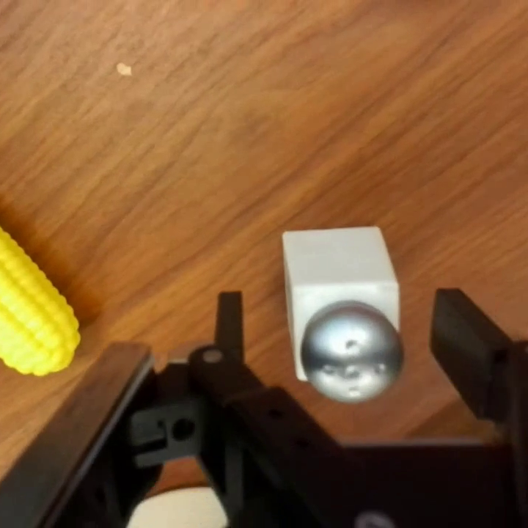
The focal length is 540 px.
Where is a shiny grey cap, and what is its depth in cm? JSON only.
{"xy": [351, 343], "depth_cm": 13.7}
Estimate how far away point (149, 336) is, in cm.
21.9
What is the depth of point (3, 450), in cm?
24.1
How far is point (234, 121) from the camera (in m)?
0.193
